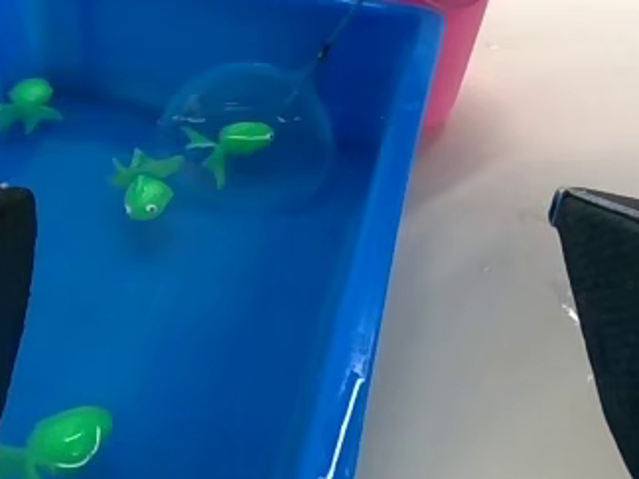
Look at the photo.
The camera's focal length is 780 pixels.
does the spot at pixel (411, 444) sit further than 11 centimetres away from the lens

Yes.

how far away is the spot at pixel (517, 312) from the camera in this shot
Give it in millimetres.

289 millimetres.

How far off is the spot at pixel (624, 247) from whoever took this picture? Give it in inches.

3.4 inches.

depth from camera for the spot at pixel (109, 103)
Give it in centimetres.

34.2 centimetres.

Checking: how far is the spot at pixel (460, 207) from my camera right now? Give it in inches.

13.2 inches.

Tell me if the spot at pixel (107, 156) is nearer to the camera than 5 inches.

No.

